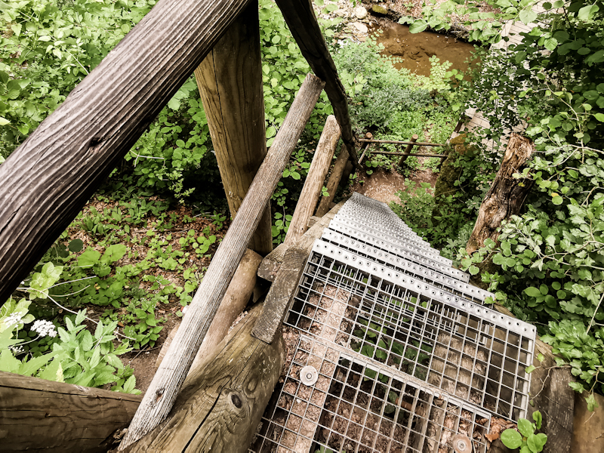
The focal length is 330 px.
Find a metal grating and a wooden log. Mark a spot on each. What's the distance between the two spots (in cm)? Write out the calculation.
Metal grating: pixel (417, 330), depth ≈ 106.9 cm
Wooden log: pixel (313, 181), depth ≈ 190.4 cm
Offset in the image plane ≈ 66.0 cm
Depth offset = 190.4 − 106.9 = 83.5 cm
Distance = √(offset in the image plane² + depth offset²) = √(66.0² + 83.5²) = 106.4 cm
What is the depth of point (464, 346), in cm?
100.5
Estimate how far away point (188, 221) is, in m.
2.266
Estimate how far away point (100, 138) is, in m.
0.599
